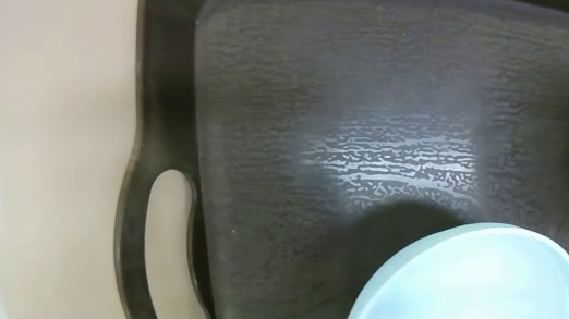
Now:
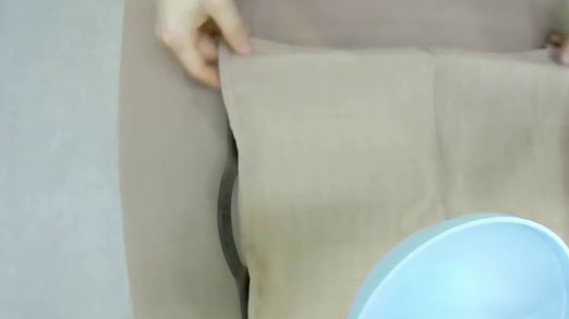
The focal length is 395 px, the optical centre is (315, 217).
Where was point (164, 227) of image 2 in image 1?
[74, 270]
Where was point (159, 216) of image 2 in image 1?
[64, 249]
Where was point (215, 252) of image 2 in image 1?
out of view
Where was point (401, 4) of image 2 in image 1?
out of view
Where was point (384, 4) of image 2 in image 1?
out of view
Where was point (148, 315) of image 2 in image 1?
out of view
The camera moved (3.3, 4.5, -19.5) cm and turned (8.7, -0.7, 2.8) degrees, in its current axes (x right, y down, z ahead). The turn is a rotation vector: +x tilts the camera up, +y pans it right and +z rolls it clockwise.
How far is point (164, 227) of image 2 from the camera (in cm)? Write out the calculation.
Match in image 1: (74, 270)
Lens distortion: too large to triangulate
Depth by eye ≈ 34.9 cm
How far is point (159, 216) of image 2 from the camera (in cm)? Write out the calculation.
Match in image 1: (64, 249)
Lens distortion: too large to triangulate
Depth by eye ≈ 34.8 cm
